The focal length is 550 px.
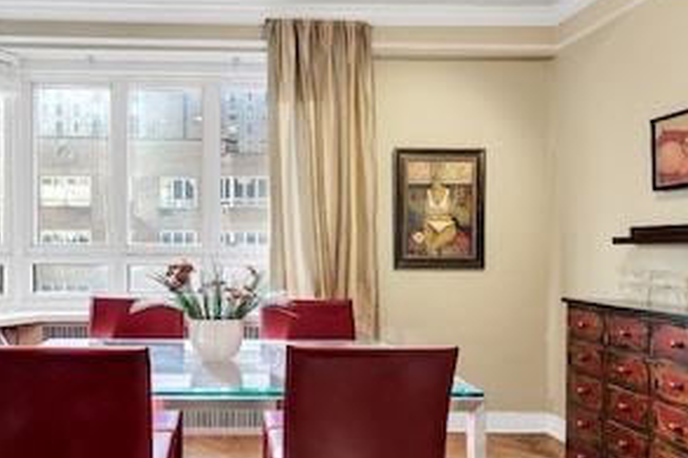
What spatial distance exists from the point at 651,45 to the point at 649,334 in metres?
1.58

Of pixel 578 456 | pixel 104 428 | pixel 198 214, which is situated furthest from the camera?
pixel 198 214

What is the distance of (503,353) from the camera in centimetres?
391

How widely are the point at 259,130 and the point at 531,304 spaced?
84.7 inches

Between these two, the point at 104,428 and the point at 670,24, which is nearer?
the point at 104,428

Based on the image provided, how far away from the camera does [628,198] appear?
352 cm

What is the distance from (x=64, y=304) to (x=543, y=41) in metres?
3.59

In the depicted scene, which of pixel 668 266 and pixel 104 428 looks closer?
pixel 104 428

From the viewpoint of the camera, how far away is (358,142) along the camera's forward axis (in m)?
3.65

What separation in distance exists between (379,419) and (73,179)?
9.30 ft

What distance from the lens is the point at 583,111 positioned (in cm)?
387

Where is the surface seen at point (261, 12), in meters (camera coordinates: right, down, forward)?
(-0.59, -1.36, 3.63)

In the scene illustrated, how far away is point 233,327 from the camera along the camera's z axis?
2.08m

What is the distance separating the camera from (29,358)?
1308 millimetres

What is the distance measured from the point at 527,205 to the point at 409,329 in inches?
44.2

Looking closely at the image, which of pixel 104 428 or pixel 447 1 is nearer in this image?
pixel 104 428

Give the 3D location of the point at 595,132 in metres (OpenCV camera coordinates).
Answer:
(1.38, -0.53, 3.77)

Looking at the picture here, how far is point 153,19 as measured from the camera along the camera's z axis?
3.50 meters

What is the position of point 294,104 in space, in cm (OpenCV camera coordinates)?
(-37, -76, 355)

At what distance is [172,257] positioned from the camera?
353cm

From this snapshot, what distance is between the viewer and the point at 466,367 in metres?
3.85

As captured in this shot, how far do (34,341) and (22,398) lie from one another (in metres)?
2.01

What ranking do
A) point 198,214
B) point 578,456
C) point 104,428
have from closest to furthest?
1. point 104,428
2. point 578,456
3. point 198,214
